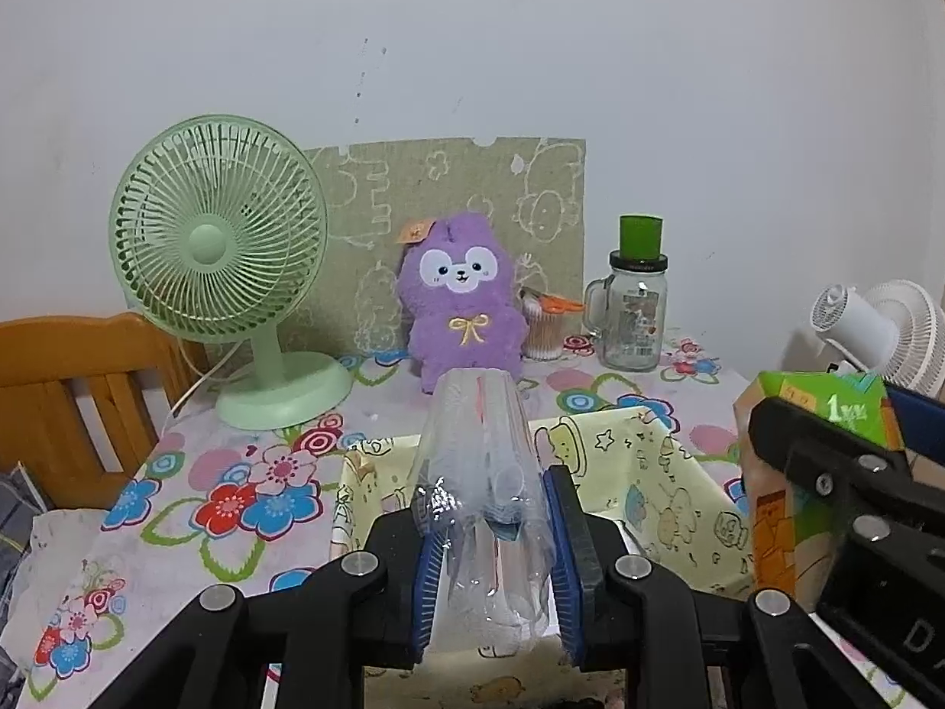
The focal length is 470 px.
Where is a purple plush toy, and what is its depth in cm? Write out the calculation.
Location: (454, 283)
Edges: (409, 311), (513, 291)
Size in the image = √((513 − 409)² + (311 − 291)²) = 106 px
Actual size ≈ 12.3 cm
Distance from the camera = focal length × actual size / size in the image = 470 × 12.3 / 106 = 54.5 cm
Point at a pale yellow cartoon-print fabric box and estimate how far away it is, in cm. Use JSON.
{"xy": [628, 466], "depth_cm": 30.6}
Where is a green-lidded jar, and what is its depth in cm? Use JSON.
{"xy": [623, 307], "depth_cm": 54.3}
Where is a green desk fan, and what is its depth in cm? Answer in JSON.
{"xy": [216, 218], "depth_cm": 33.6}
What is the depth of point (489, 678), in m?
0.140
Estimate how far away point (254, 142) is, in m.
0.335
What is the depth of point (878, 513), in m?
0.065
